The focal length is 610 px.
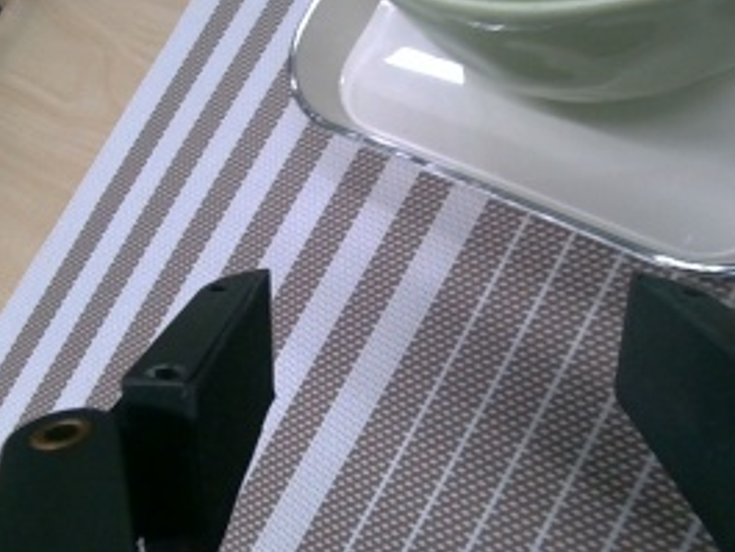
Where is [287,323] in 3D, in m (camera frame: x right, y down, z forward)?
(-0.023, 0.014, 0.178)

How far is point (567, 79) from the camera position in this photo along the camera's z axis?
11.6cm

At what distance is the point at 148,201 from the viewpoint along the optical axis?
0.215 meters

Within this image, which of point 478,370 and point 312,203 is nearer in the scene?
point 478,370

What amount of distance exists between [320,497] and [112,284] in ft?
0.353

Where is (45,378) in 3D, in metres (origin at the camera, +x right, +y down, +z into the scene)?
(-0.111, 0.035, 0.212)

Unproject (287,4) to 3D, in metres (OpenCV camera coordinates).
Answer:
(-0.029, -0.098, 0.215)

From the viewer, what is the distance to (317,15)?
0.184 meters

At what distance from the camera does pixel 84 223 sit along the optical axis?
0.226m

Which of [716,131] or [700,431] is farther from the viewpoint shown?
[716,131]

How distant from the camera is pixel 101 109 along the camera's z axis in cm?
24.1

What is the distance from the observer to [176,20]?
9.35 inches

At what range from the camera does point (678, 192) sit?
14.0 centimetres

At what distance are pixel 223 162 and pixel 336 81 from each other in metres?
0.048

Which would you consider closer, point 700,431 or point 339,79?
point 700,431

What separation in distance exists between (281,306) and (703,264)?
0.112 metres

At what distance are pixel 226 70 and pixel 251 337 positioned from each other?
155 millimetres

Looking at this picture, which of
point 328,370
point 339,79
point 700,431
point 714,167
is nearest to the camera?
point 700,431

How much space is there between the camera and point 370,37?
191mm

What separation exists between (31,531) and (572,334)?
11.9 centimetres

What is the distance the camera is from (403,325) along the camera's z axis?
0.532ft

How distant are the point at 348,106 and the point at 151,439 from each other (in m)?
0.138

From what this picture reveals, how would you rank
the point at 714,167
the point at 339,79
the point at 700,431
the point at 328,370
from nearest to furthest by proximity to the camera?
the point at 700,431, the point at 714,167, the point at 328,370, the point at 339,79
